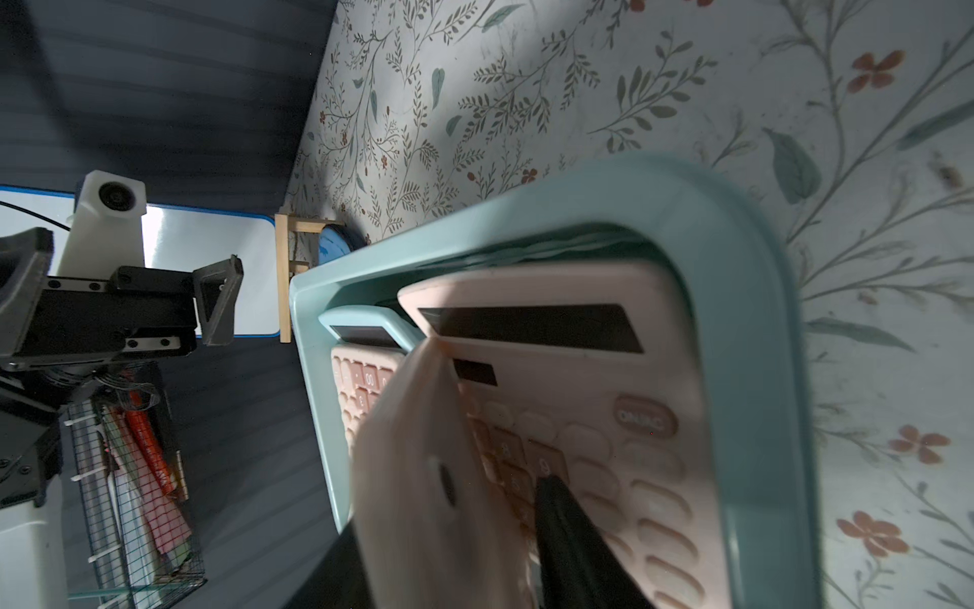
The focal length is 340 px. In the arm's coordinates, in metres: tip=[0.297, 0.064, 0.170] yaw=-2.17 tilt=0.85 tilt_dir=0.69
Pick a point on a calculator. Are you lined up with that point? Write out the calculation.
Calculator: pixel (363, 377)
Going straight down, the gripper lands at: (681, 339)
Error right in the picture: about -0.140 m
Error up in the picture: about -0.030 m
Picture right, in the arm's axes = (cos(yaw), sin(yaw)) = (cos(-2.17), sin(-2.17)) = (-0.564, -0.826)
Picture up, in the arm's axes = (-sin(yaw), cos(yaw)) = (0.826, -0.564)
Move = error right * picture right + error up * picture up = -0.140 * (-0.564, -0.826) + (-0.030) * (0.826, -0.564) = (0.054, 0.133) m
New position = tip + move = (0.297, 0.064) + (0.054, 0.133) = (0.351, 0.197) m
Length of the move = sqrt(0.054^2 + 0.133^2) = 0.144 m
Lined up (within 0.02 m)? 0.144 >= 0.02, so no
